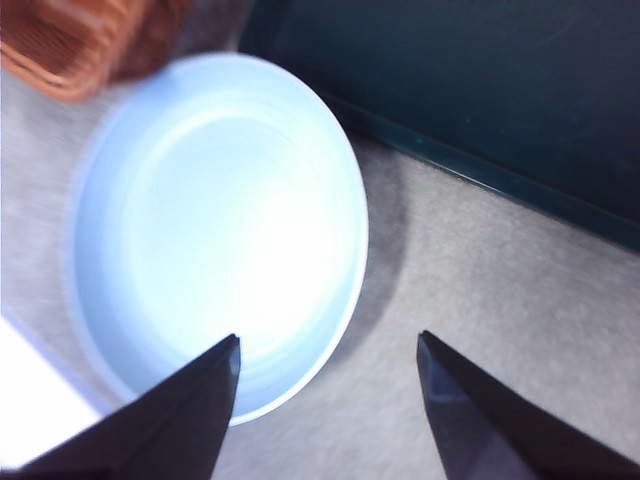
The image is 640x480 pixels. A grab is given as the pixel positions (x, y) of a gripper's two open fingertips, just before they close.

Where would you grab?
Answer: [[334, 220], [396, 227]]

